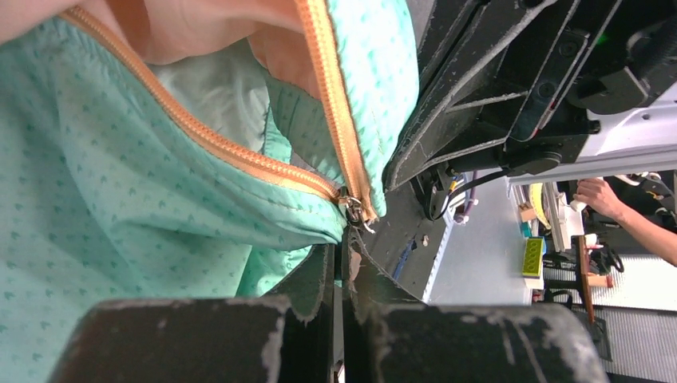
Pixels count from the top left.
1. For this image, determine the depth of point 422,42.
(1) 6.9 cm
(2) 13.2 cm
(2)
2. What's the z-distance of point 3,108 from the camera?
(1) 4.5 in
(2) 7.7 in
(1)
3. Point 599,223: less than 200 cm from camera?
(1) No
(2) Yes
(2)
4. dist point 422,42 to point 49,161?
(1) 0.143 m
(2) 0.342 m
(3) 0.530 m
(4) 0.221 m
(1)
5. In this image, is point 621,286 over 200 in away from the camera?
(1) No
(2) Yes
(1)
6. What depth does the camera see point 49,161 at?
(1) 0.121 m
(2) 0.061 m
(1)
